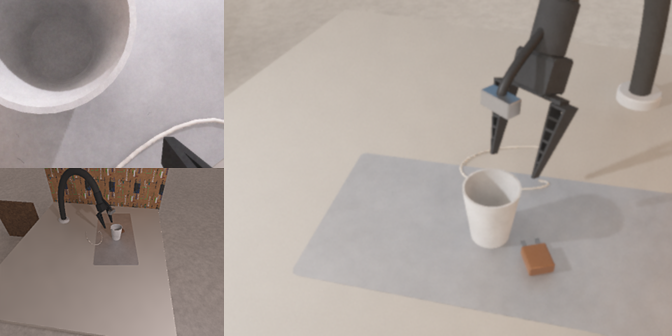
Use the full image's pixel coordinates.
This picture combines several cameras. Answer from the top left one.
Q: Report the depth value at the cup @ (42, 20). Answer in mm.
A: 197 mm
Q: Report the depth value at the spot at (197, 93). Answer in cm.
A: 21.9 cm
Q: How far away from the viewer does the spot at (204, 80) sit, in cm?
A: 22.0 cm
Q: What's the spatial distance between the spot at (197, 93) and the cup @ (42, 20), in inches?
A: 5.6 in
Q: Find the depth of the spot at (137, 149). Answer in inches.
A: 8.3 in
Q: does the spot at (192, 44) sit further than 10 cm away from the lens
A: yes
